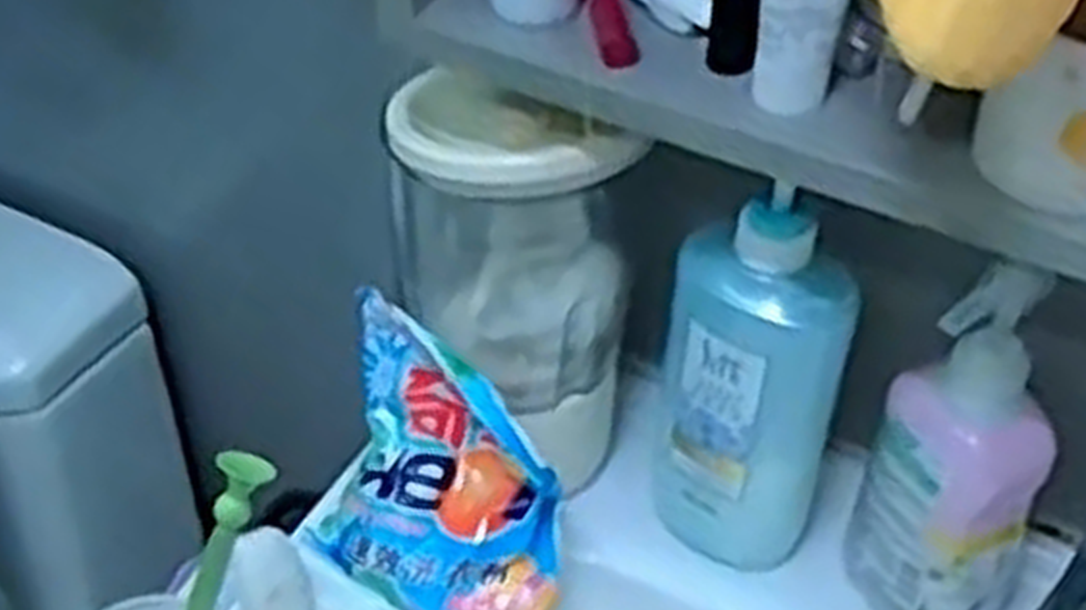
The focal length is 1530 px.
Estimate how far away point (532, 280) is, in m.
0.747
